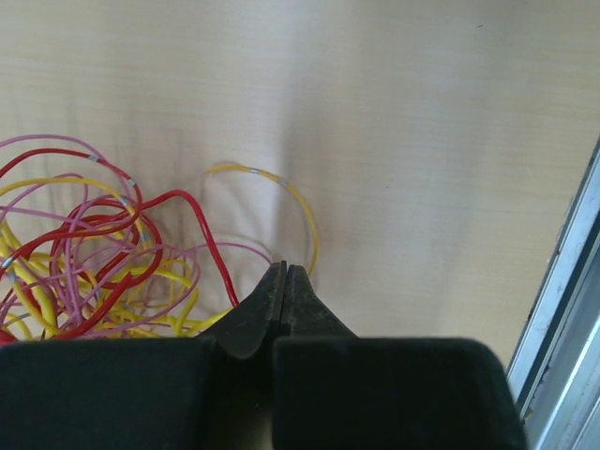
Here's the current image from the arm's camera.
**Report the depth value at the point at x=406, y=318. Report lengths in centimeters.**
17.6 cm

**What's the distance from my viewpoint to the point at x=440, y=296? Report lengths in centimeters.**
17.1 cm

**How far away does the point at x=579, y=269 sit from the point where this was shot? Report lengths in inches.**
6.8 in

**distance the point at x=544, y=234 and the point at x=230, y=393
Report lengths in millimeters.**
158 mm

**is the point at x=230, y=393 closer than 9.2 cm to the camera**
yes

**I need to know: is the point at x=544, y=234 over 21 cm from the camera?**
no

